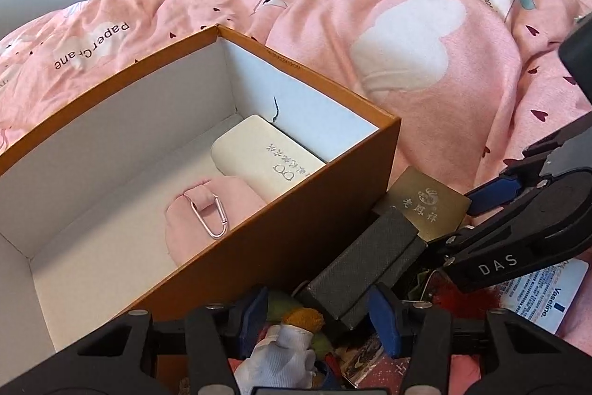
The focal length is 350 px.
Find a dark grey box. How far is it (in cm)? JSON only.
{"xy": [361, 270], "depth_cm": 18.7}
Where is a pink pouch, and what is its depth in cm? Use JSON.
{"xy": [206, 218], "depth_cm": 25.6}
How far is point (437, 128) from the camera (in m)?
0.287
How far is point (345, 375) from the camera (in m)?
0.172
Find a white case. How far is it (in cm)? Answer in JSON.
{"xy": [267, 164], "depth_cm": 29.7}
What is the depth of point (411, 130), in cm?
29.9
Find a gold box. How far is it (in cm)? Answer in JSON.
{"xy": [427, 202], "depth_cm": 24.5}
